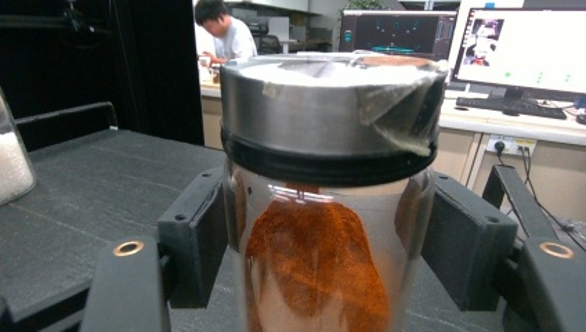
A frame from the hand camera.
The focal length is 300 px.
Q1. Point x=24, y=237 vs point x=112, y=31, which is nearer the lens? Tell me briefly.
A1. Going with point x=24, y=237.

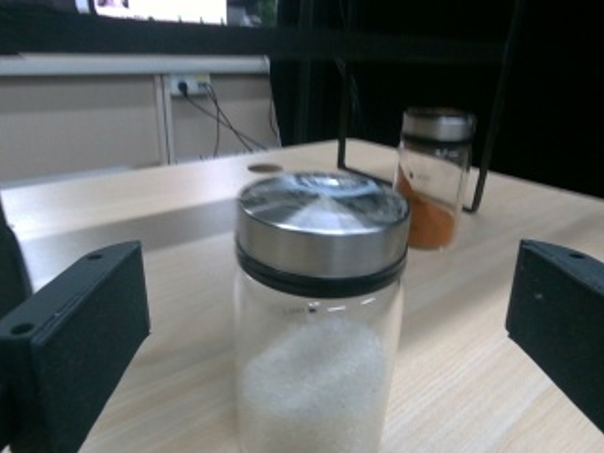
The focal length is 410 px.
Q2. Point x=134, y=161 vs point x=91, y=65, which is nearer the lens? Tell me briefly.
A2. Going with point x=91, y=65.

